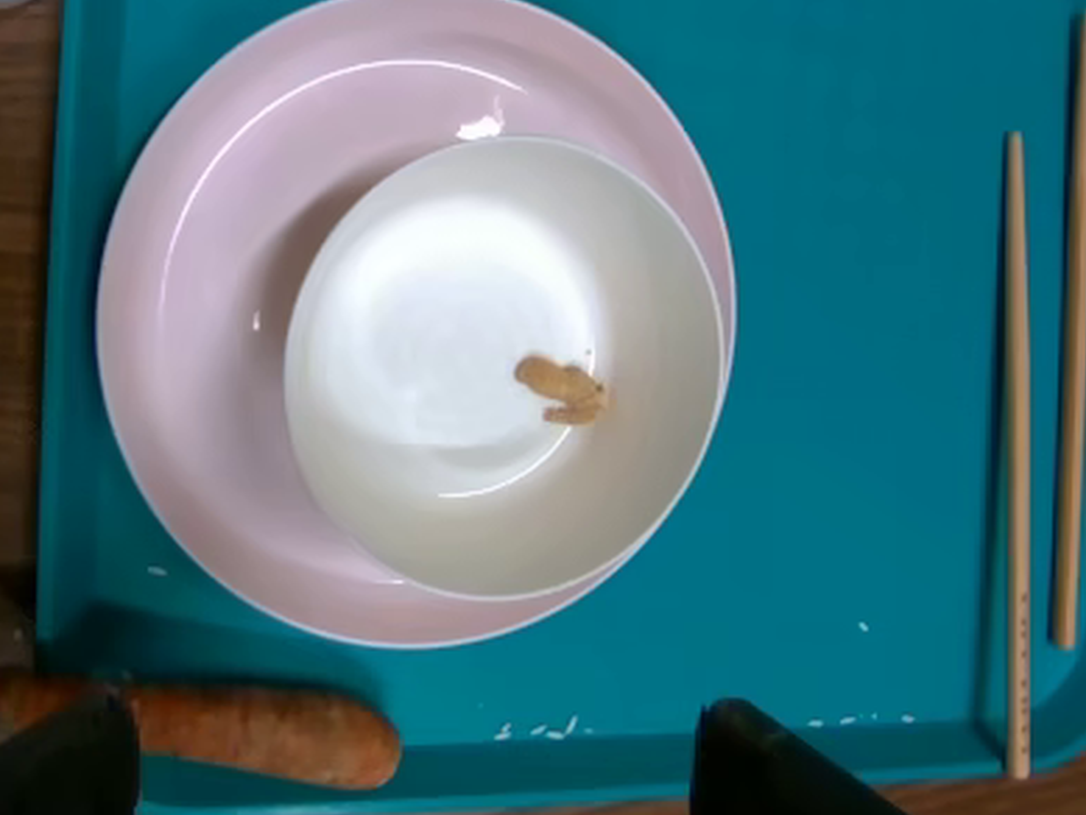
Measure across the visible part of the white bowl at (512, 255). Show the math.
True span ≈ 12.0 cm
Edge pixels: (377, 557), (631, 177)
Apparent span = √((631 − 377)² + (557 − 177)²) = 457 px
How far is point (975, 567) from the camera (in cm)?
34.7
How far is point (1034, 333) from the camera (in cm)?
33.7
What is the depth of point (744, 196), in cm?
29.8
